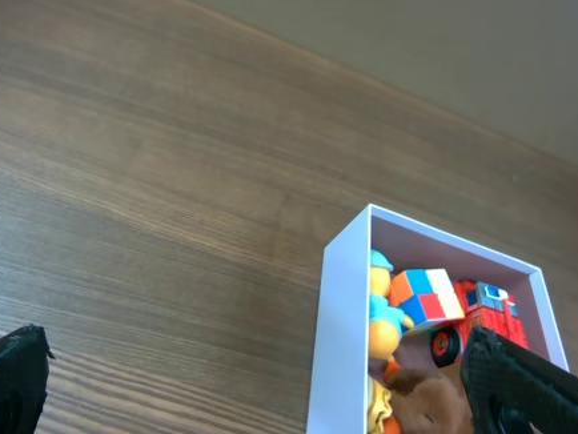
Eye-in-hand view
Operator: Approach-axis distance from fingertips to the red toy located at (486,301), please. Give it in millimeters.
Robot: 244 millimeters
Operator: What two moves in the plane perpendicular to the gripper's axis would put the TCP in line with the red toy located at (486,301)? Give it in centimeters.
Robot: Right 21.1 centimeters; down 19.1 centimeters
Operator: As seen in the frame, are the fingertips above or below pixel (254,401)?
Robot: Above
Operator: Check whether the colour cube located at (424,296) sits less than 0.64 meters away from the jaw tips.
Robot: Yes
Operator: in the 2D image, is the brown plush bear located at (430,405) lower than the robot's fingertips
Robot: Yes
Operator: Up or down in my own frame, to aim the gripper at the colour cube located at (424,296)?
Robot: Down
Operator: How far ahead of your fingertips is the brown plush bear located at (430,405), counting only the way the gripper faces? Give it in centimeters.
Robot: 15.3 centimeters
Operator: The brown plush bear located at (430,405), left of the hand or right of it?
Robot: Right
